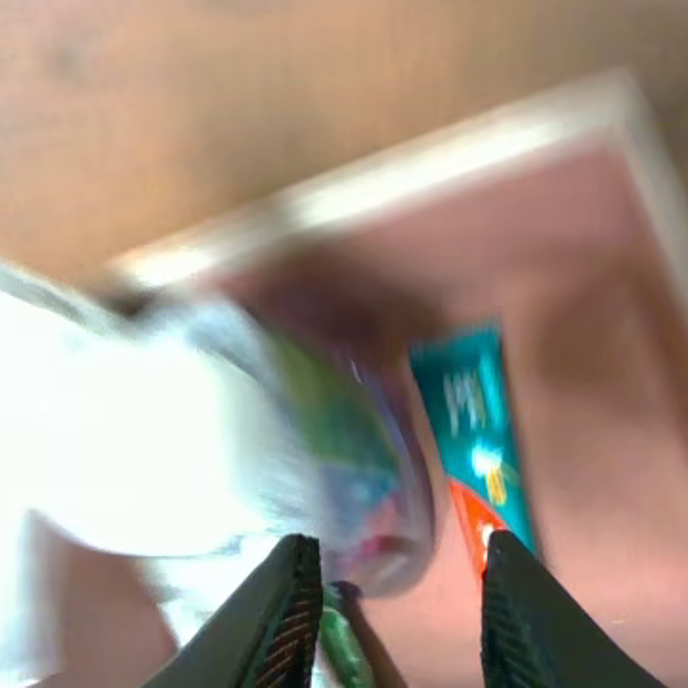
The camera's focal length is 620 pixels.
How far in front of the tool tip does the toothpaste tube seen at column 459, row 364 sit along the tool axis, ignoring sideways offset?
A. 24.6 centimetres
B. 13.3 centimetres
B
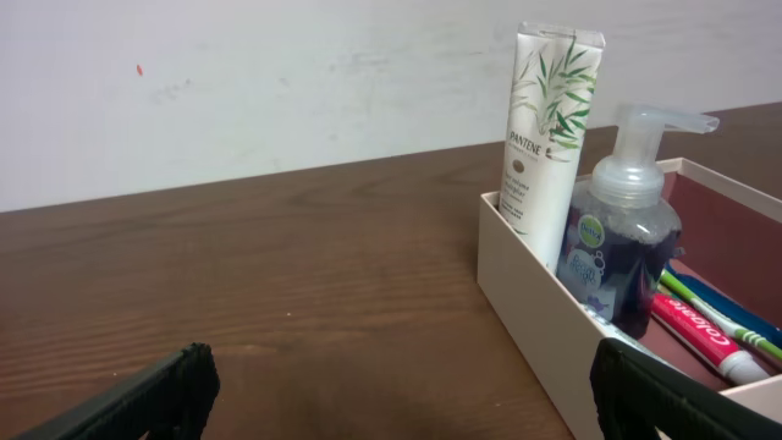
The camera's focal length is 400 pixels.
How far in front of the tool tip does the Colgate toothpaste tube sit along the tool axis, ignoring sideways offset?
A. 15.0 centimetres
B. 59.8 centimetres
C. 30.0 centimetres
A
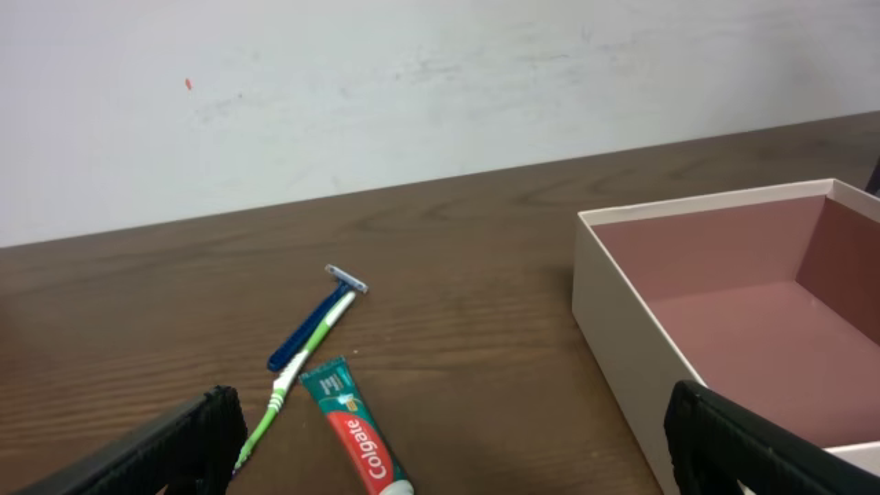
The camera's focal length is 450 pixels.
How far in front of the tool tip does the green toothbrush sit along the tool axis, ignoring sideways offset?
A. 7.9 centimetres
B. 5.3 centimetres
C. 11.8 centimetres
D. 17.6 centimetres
D
